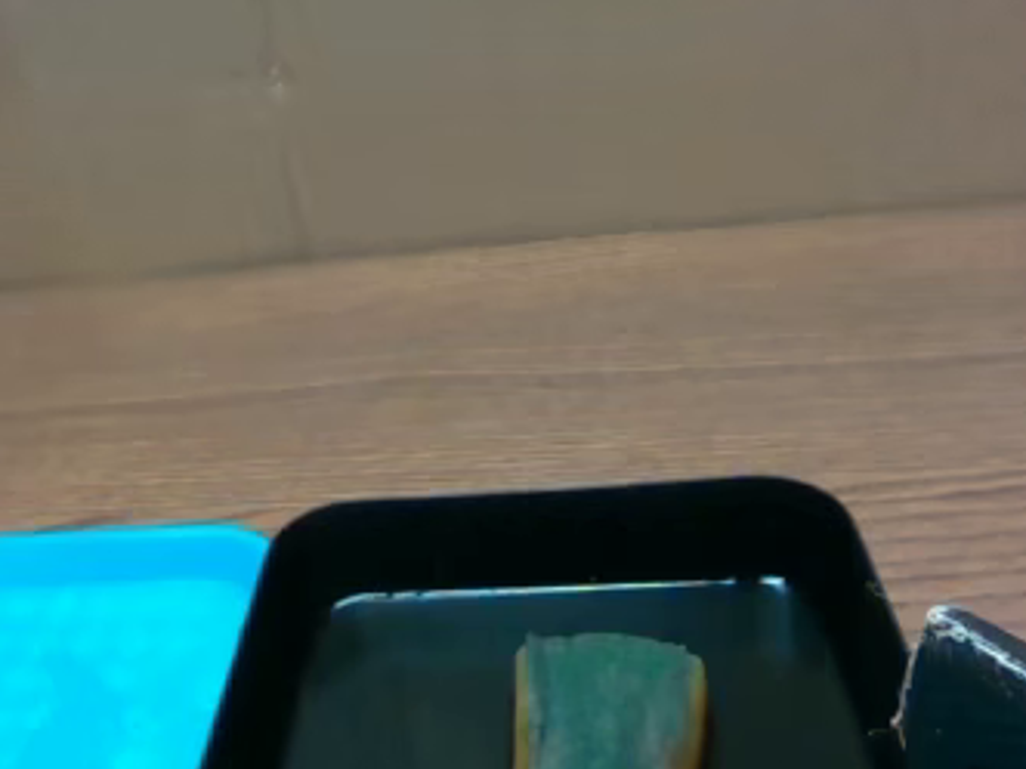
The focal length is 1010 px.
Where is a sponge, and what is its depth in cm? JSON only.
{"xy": [610, 730], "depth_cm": 27.0}
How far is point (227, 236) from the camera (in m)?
0.663
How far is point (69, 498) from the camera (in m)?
0.456
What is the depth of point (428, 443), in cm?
45.6
